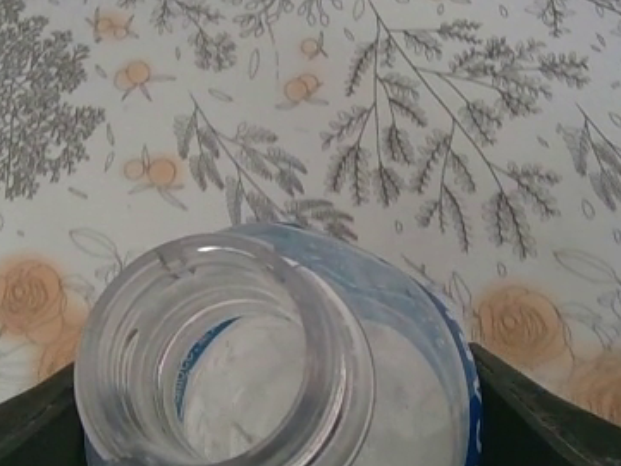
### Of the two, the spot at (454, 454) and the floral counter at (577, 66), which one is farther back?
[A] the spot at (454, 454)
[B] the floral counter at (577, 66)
B

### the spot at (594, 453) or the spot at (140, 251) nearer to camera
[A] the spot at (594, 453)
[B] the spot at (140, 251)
A

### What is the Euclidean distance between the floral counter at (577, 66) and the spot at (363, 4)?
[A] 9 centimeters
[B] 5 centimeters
A

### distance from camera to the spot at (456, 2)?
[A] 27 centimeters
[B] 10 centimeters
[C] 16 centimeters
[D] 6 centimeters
A

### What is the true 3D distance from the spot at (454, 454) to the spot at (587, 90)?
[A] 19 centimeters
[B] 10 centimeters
A

